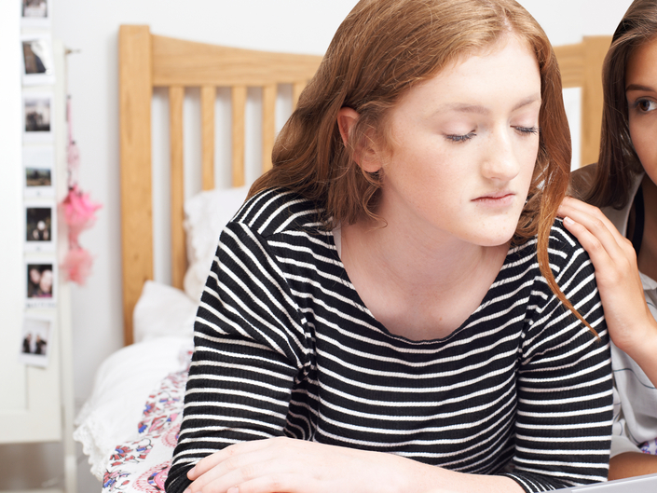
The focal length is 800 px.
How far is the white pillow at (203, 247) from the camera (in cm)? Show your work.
Edge pixels: (245, 186), (194, 300)
Actual size ≈ 31.7 cm
Apparent size = √((245 − 194)² + (300 − 186)²) = 125 px
Distance = focal length × actual size / apparent size = 800 × 31.7 / 125 = 202.9 cm
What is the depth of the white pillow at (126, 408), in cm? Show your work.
Edge pixels: (191, 339), (91, 472)
Actual size ≈ 32.9 cm
Apparent size = √((191 − 91)² + (472 − 339)²) = 166 px
Distance = focal length × actual size / apparent size = 800 × 32.9 / 166 = 158.6 cm
